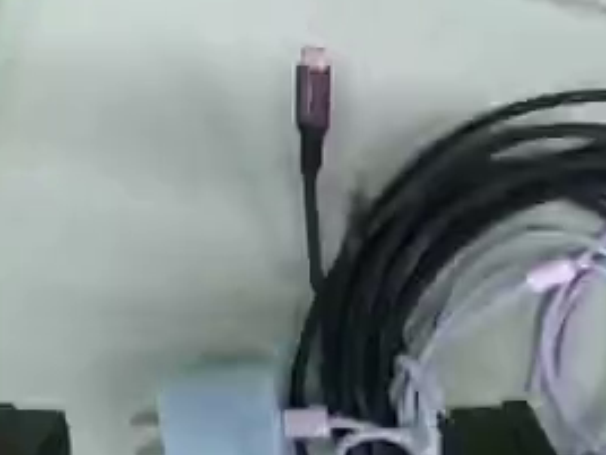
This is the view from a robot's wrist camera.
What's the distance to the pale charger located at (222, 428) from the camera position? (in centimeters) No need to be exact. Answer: 33 centimeters, roughly.
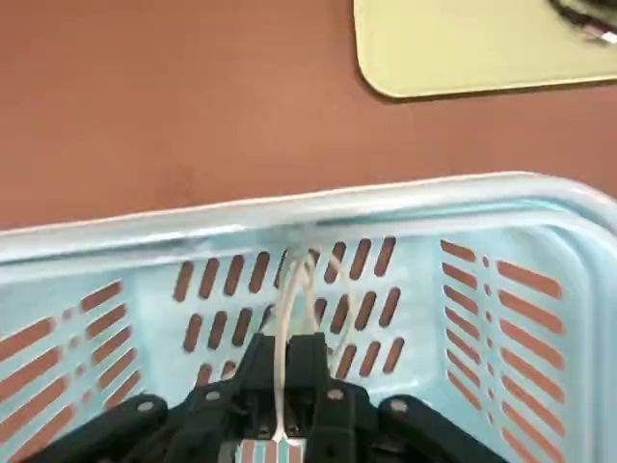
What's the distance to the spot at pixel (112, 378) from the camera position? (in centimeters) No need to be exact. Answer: 27 centimeters, roughly.
